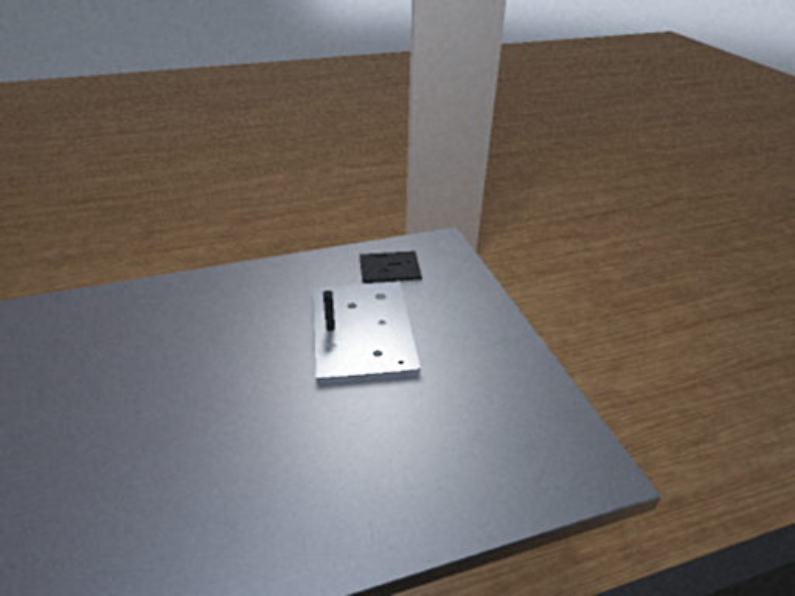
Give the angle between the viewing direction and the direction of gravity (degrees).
Approximately 51°
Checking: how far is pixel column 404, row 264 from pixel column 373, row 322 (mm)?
Approximately 167 mm
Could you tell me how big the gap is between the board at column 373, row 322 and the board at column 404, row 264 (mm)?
Approximately 19 mm
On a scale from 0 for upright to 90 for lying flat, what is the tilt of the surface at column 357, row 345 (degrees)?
Approximately 90°
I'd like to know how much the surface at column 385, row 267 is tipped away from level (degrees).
Approximately 0°
